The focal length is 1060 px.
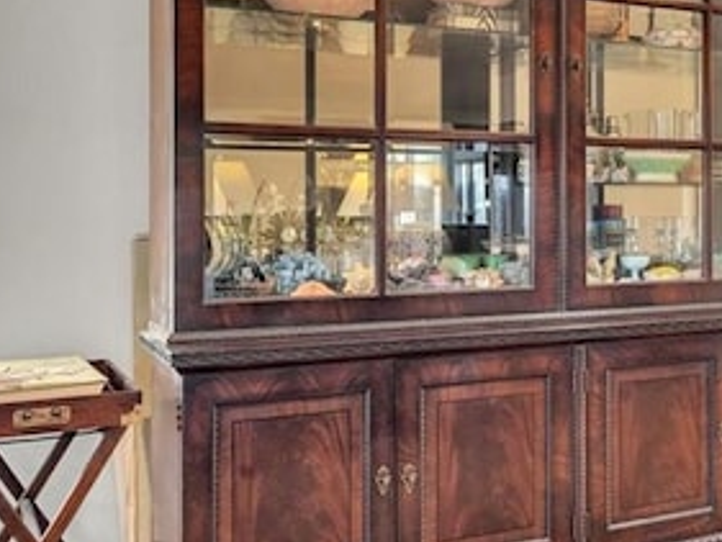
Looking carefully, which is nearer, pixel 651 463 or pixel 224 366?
pixel 224 366

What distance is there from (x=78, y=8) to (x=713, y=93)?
206 cm

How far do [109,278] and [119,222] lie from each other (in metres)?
0.18

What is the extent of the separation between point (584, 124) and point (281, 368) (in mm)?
1203

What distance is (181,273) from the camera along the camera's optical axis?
283cm

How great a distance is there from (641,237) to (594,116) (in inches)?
17.3

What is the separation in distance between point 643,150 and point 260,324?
1381 mm

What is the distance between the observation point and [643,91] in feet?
11.1

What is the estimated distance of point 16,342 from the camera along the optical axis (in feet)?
11.3

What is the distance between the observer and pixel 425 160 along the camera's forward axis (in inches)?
123

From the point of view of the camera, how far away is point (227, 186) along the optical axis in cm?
295

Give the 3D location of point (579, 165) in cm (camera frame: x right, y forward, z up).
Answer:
(68, 322, 33)

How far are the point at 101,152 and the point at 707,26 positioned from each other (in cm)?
201

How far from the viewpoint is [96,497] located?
11.6 feet

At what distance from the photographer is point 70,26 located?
11.2 ft

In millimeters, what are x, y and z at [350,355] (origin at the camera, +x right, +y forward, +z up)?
(-22, 2918, -228)

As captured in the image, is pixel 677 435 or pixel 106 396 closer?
pixel 106 396

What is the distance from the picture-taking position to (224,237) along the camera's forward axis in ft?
9.65

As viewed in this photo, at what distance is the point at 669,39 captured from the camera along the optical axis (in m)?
3.42

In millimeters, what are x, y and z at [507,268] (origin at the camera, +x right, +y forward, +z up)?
(445, 3198, 7)

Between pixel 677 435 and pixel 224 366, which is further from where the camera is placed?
pixel 677 435
